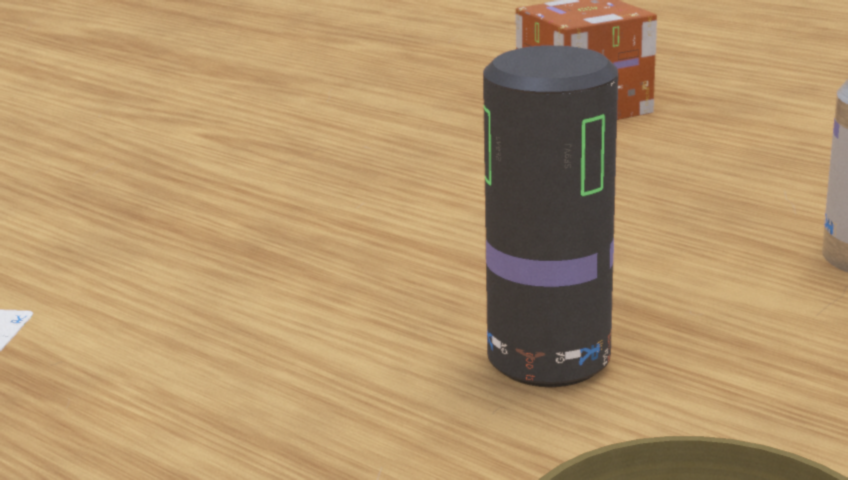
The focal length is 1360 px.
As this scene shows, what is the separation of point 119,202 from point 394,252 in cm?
17.7

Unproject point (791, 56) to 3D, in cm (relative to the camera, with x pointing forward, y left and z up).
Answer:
(99.3, -26.8, 13.4)

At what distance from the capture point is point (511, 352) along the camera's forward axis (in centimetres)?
56.4

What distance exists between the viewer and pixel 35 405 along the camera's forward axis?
56.8 cm

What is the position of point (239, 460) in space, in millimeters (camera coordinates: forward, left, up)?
(525, 71, -85)

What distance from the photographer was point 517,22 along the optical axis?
88.7 cm

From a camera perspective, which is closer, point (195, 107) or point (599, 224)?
point (599, 224)

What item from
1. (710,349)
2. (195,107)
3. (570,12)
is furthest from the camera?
(195,107)

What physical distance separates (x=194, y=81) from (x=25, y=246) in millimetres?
292

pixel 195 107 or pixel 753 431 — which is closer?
pixel 753 431

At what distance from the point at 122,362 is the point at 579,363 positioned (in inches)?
7.90

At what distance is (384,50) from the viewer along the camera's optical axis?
3.419 ft

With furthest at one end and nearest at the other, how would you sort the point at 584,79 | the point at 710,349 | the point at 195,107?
the point at 195,107 > the point at 710,349 > the point at 584,79

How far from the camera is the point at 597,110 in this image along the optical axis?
1.709ft

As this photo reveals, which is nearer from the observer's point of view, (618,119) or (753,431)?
(753,431)

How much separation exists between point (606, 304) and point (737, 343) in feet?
0.244

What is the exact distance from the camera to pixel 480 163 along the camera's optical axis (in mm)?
812

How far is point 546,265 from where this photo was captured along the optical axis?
1.775ft

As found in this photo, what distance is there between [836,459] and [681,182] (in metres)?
0.286

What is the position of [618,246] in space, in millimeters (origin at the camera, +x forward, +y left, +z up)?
(696, -99, -3)

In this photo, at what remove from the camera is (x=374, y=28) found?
43.38 inches

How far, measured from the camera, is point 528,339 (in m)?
0.557

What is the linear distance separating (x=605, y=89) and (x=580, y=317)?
0.311 feet
